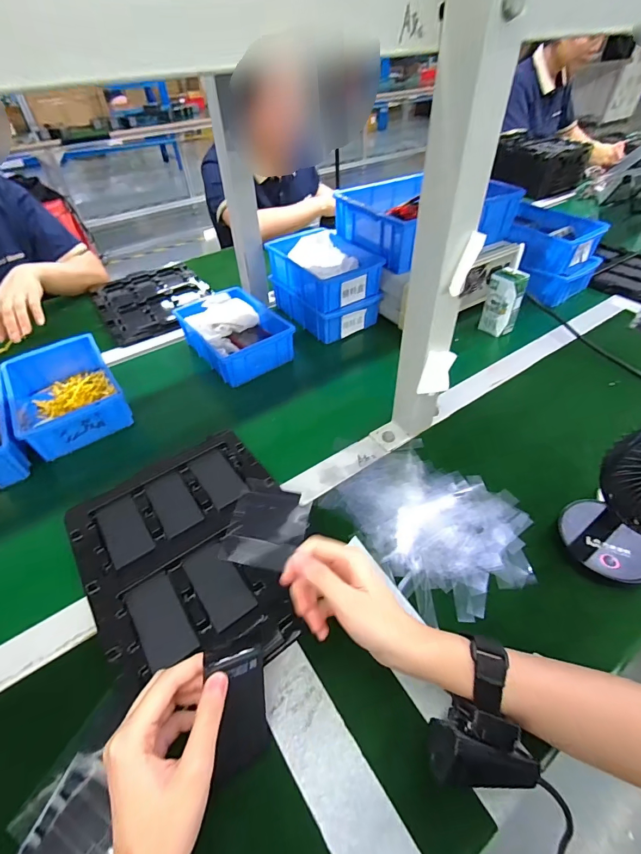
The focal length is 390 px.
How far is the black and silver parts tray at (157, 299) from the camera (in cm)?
81.3
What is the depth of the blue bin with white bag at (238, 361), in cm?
68.0
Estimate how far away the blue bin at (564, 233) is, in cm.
76.2
